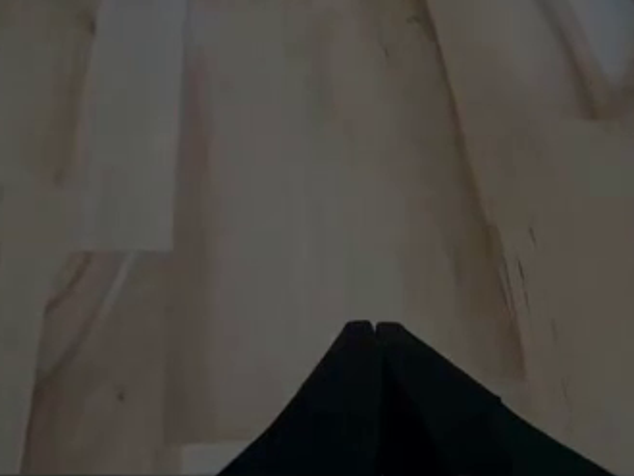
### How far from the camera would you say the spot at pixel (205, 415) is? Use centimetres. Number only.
22.3

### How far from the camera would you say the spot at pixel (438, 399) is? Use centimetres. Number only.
7.5

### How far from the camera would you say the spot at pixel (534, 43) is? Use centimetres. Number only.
35.7

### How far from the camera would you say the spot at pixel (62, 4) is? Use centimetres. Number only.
33.2

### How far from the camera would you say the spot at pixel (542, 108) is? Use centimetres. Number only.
32.9

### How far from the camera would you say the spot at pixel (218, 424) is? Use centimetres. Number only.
22.2

